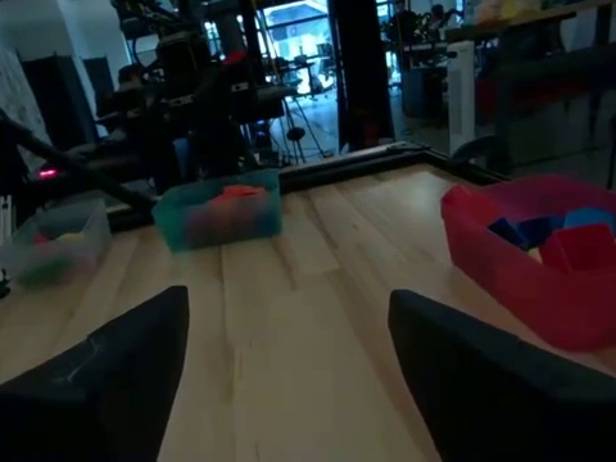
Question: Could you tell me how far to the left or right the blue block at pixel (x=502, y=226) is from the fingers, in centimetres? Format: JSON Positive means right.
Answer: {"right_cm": 20.9}

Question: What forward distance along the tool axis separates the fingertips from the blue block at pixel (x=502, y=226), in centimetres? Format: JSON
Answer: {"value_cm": 25.1}

